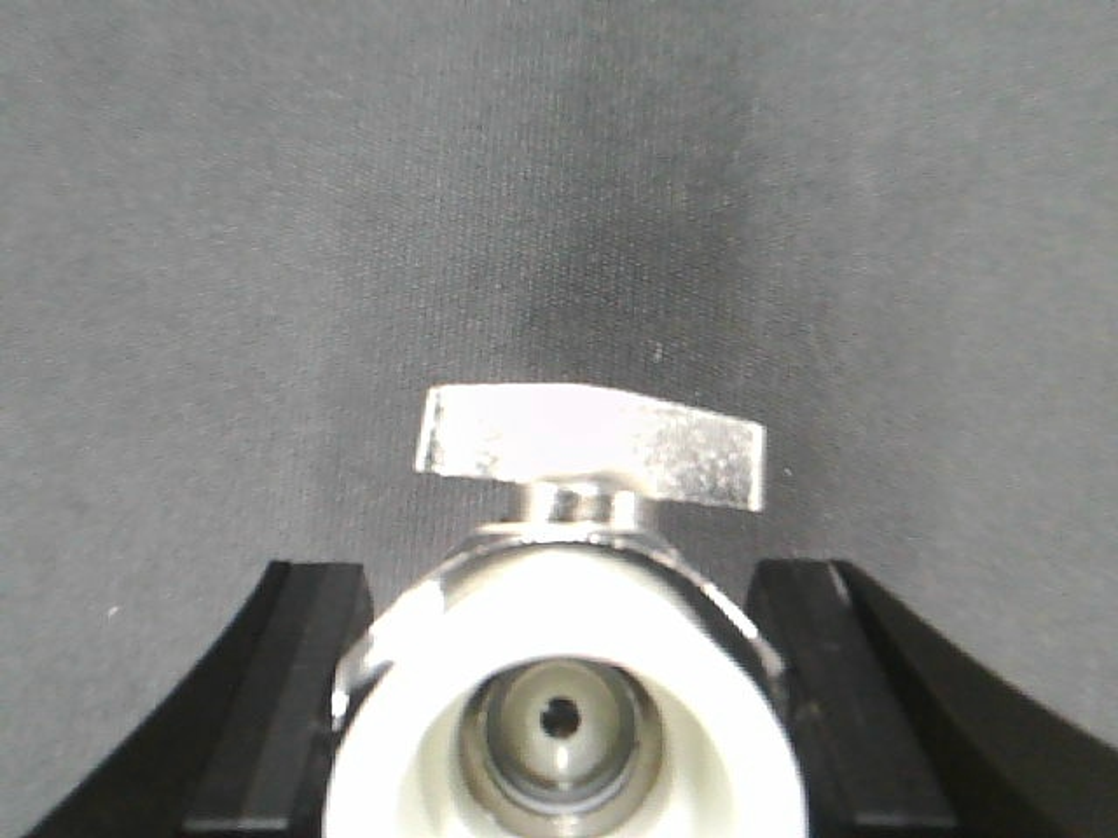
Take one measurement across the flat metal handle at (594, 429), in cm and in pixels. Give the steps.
True span ~ 1.2 cm
Edge pixels: (589, 478), (600, 386)
Apparent span = sqrt((600 - 589)**2 + (478 - 386)**2) = 93 px
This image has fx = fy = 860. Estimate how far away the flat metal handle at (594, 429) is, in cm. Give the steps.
Distance from the camera = focal length * true span / apparent span = 860 * 1.2 / 93 = 11.1 cm
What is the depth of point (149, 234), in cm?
23.2
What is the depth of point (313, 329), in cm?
23.0
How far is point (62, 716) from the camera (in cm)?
22.3
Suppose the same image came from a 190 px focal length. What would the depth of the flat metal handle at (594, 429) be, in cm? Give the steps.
Distance from the camera = focal length * true span / apparent span = 190 * 1.2 / 93 = 2.5 cm
